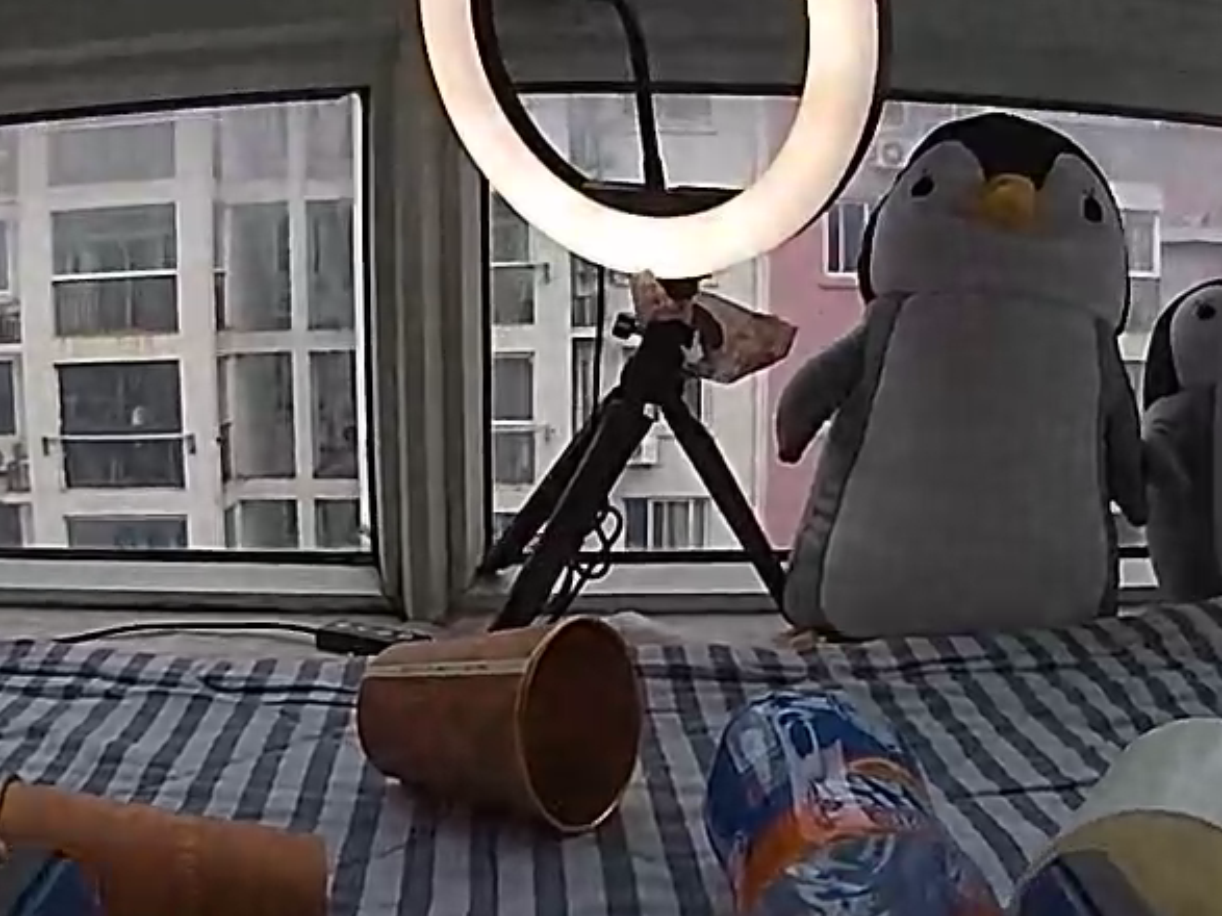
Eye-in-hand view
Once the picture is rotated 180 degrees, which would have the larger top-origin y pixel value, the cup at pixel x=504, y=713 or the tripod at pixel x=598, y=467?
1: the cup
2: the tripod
2: the tripod
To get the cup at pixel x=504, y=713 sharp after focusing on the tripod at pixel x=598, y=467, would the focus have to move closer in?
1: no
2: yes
2: yes
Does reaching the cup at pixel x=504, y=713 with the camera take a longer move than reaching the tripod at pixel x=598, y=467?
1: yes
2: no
2: no
